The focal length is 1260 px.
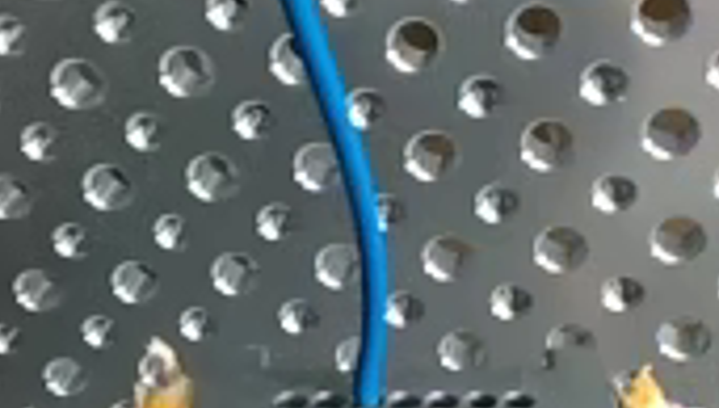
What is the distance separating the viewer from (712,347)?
0.23 meters

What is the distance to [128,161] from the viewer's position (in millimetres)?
228

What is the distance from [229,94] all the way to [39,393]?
0.260ft

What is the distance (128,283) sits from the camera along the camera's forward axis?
0.24 m

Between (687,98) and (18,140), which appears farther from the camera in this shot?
(18,140)

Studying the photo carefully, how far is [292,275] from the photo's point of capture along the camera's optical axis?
0.765ft

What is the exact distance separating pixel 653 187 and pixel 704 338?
3.3cm

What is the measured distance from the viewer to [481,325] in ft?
0.76

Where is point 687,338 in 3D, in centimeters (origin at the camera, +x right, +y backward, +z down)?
(6.0, -22.9, 2.5)

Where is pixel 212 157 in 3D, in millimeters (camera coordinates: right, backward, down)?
(-26, -226, -8)

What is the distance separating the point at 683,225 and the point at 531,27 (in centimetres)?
4.5

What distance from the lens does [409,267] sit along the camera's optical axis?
22.9 cm

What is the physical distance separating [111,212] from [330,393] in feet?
0.39

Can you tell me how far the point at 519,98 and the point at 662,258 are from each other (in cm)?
3.9

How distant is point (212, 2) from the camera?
21.3 cm

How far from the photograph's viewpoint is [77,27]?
218 mm

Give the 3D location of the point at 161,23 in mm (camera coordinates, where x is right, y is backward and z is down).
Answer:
(-33, -216, -30)

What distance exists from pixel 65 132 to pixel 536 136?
0.274 feet

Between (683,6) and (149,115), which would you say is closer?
(683,6)

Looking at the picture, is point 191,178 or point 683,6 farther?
point 191,178

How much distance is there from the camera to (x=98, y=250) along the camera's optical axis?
0.24 metres
